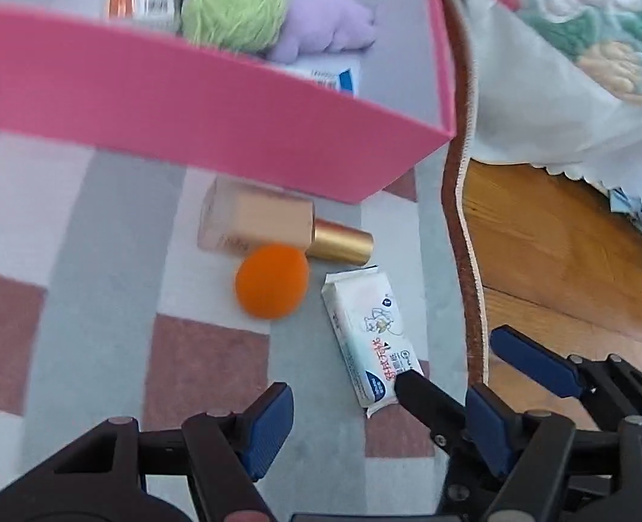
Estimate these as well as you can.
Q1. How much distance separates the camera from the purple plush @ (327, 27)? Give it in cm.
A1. 33.5

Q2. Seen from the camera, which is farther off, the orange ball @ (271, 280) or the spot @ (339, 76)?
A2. spot @ (339, 76)

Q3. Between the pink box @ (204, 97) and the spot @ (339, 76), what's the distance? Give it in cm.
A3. 15.4

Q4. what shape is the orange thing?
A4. it's round, like a ball.

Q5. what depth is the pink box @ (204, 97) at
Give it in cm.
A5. 21.6

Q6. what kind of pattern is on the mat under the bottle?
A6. it has a checked pattern in grey, white and reddish brown.

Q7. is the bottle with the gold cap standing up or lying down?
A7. lying on its side

